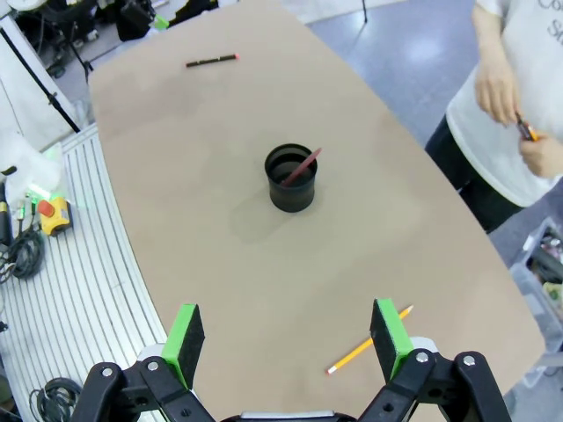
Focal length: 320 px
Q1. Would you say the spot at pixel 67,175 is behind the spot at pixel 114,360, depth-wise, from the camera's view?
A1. Yes

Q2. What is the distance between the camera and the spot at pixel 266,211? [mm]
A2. 575 mm

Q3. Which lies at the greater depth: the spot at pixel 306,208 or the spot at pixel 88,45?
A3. The spot at pixel 88,45

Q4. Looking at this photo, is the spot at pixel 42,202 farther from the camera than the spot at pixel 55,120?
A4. No

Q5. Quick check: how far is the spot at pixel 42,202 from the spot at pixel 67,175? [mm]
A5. 168 mm

